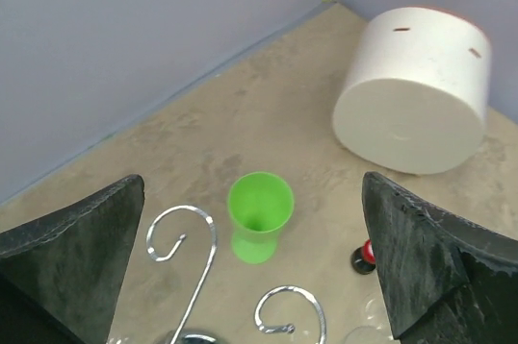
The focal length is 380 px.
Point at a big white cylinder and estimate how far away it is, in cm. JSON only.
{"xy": [409, 110], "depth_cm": 56.0}
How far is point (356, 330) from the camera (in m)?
0.551
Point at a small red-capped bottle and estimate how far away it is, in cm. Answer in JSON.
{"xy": [362, 258], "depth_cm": 58.8}
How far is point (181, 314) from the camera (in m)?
0.542
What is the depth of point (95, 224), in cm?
10.6
